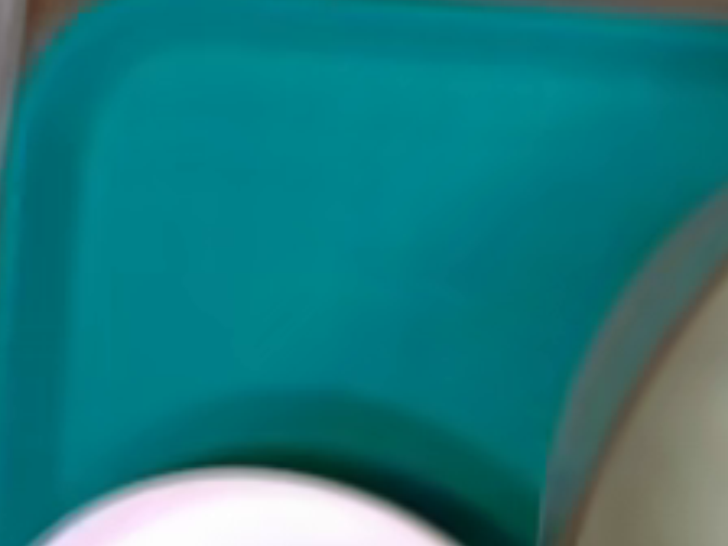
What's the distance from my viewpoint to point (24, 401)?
31.7 cm
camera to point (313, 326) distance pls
28.7 cm
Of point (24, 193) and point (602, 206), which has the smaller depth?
point (602, 206)
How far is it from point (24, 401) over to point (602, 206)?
17.3 cm
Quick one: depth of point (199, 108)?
29.4 cm
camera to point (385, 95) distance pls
27.5 cm
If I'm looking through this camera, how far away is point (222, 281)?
29.5 cm
